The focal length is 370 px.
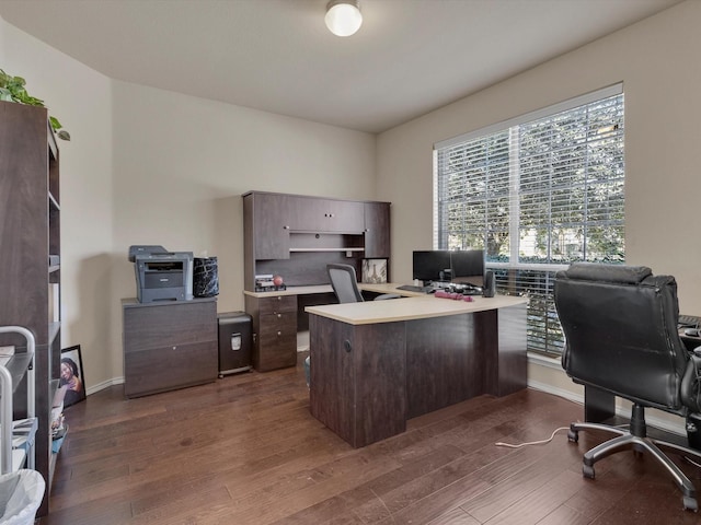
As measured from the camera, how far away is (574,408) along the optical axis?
9.38ft

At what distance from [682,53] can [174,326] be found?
4334mm

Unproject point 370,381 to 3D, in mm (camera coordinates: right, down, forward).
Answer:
(129, 758, 2359)

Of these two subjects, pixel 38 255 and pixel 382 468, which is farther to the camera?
pixel 382 468

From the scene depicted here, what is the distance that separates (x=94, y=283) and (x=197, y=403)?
57.1 inches

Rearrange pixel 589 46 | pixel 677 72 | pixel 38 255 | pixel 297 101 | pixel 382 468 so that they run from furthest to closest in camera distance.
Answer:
pixel 297 101, pixel 589 46, pixel 677 72, pixel 382 468, pixel 38 255

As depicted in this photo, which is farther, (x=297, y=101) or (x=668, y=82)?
(x=297, y=101)

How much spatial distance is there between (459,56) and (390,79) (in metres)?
0.67

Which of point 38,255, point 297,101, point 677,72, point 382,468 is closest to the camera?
point 38,255

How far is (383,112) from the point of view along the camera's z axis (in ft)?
14.3

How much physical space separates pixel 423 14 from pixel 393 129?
2399mm

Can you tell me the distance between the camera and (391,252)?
16.3 ft

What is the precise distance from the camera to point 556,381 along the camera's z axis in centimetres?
312

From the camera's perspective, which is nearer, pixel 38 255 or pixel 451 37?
pixel 38 255

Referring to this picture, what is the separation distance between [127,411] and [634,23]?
476 cm

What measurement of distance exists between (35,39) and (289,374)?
3457 millimetres

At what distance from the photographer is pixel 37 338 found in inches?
66.5

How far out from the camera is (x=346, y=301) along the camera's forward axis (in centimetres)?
328

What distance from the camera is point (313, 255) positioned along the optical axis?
4645mm

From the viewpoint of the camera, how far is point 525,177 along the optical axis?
345 cm

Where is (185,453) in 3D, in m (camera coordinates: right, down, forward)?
(-1.01, 1.17, 2.27)

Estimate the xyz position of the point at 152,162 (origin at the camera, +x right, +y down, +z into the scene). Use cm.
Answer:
(-196, -99, 366)

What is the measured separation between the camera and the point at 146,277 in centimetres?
318
